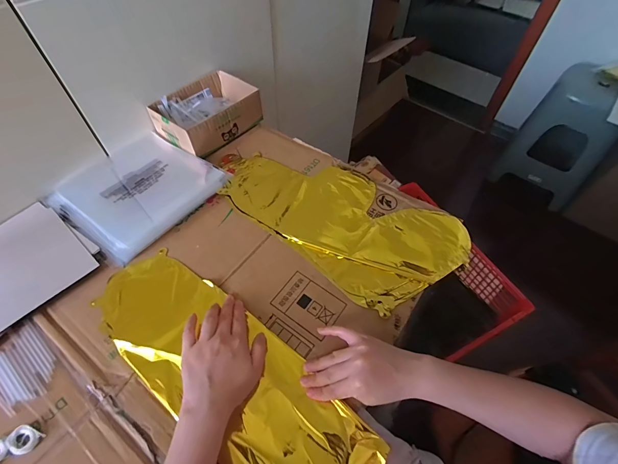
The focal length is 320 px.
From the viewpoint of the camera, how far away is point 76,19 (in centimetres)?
52.3

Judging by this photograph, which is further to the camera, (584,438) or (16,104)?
(16,104)

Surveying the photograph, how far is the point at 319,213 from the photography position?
1.794 ft

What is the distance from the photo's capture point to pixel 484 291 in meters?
0.86

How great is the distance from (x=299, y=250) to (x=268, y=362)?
0.17 meters

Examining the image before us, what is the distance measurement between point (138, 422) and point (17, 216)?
403 mm

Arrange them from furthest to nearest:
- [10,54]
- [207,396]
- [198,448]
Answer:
[10,54], [207,396], [198,448]

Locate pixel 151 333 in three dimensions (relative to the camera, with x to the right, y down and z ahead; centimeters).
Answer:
(-20.9, 13.5, 42.5)

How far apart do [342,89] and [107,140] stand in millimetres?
1246

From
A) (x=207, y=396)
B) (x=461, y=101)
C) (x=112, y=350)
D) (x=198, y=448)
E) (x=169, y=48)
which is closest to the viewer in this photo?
(x=198, y=448)

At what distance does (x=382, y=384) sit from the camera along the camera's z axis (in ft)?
1.18

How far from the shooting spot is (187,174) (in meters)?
0.67

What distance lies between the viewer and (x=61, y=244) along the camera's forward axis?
48.7cm

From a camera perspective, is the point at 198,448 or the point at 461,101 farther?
the point at 461,101

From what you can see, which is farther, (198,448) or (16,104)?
(16,104)

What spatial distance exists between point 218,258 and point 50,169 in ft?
1.10

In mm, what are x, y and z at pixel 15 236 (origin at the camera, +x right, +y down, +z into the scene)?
(-457, 8, 498)

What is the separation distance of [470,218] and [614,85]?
0.91 metres

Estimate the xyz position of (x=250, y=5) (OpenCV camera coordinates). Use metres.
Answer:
(-0.122, -0.474, 0.670)

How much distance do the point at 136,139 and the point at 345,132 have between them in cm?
124.5

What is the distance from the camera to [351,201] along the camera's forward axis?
1.882 ft

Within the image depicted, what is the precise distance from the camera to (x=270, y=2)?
71.1 centimetres

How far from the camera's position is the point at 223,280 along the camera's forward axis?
0.47m
